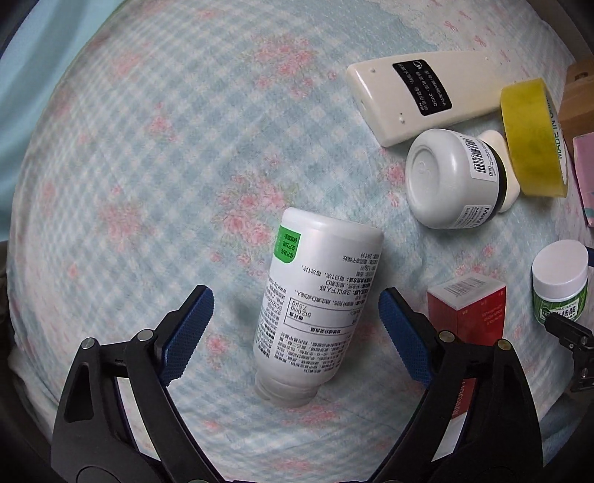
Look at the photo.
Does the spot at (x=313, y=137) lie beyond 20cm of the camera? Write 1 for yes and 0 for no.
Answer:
0
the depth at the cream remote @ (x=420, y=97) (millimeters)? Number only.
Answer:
102
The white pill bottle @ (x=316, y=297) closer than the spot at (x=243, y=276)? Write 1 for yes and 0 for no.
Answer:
1
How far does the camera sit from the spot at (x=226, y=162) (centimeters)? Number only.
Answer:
11.7
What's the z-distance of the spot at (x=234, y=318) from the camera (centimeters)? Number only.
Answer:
11.9
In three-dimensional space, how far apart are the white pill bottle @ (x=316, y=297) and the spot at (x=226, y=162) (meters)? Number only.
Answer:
0.084
